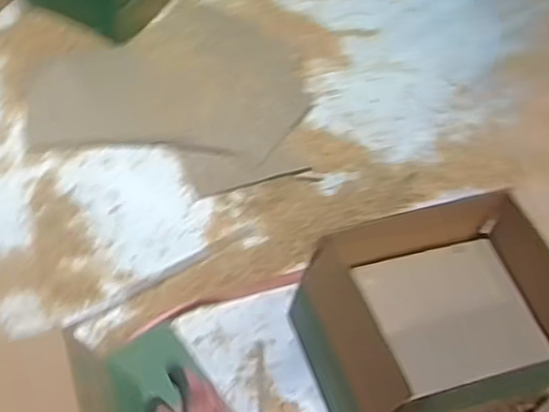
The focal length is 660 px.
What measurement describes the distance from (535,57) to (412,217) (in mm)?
716

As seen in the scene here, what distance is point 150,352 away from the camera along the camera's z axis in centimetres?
76.0

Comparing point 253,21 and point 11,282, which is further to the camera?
point 253,21

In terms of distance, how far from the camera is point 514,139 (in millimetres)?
1139

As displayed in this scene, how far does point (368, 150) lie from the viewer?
1.044 metres

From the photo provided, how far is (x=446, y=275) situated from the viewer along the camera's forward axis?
82.8 cm

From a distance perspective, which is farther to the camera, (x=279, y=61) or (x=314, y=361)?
(x=279, y=61)

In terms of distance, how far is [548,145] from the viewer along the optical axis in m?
1.165

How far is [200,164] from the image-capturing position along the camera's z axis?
965 millimetres

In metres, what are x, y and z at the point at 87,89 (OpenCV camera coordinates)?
(-0.294, -0.182, 1.021)

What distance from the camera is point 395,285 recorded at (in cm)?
79.8

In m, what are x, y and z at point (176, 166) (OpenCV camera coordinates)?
(-0.144, -0.056, 0.958)

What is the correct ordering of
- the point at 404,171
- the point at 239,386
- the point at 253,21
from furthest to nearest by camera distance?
the point at 253,21
the point at 404,171
the point at 239,386

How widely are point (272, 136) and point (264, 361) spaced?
35.0 centimetres

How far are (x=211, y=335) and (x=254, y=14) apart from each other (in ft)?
2.013

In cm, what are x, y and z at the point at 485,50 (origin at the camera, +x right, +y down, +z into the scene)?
(39.6, -29.4, 131.0)

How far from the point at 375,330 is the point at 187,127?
48.3cm

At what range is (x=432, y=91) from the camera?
116.1cm

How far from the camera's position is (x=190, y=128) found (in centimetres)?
100.3

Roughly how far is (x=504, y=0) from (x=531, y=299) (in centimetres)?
75.7

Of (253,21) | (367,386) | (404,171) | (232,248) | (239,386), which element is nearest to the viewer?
(367,386)

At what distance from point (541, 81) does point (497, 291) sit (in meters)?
0.574

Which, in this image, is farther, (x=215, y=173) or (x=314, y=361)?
(x=215, y=173)
